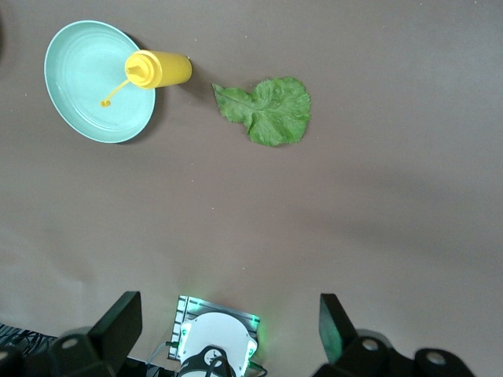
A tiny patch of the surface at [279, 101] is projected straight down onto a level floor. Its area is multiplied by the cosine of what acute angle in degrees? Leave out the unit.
5
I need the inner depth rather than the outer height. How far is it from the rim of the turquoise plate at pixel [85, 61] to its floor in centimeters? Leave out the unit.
2.0
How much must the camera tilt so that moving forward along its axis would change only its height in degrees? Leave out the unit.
23
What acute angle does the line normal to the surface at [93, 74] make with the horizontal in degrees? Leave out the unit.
88
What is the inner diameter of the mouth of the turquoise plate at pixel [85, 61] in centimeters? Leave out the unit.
18.4
